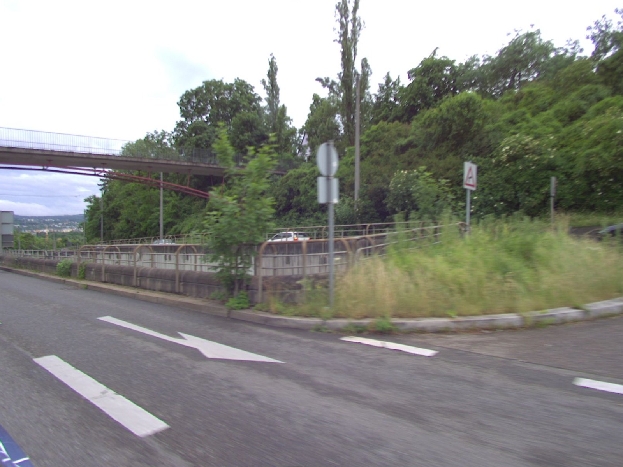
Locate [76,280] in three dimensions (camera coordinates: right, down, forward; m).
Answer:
(-8.42, 1.63, 13.63)

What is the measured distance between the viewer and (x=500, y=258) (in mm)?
7236

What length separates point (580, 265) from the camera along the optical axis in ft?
24.8

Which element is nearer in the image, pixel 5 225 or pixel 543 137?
pixel 543 137

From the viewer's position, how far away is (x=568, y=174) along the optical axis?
2081cm

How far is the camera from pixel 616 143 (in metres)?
18.6

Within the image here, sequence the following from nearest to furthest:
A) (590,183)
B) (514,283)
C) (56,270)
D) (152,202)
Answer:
1. (514,283)
2. (56,270)
3. (590,183)
4. (152,202)

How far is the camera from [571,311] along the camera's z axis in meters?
6.01

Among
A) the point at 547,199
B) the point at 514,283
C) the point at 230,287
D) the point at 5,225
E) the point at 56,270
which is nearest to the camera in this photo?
the point at 514,283

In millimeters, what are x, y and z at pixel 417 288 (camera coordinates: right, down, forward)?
(1831, 923, 6781)

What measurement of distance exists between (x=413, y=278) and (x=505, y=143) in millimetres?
18253

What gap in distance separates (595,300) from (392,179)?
1963 cm

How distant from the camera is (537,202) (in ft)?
68.4

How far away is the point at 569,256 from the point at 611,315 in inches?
82.6

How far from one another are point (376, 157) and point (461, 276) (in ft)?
82.2

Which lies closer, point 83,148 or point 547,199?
point 547,199

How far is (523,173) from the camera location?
840 inches

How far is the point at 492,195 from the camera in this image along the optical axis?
71.1 feet

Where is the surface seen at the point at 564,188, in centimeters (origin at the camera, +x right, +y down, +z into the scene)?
(1283, -224, 2023)

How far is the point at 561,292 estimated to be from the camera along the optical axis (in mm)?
6557

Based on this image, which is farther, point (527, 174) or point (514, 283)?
point (527, 174)

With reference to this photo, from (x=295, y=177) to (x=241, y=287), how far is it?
84.5ft

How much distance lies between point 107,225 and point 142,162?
48532 millimetres
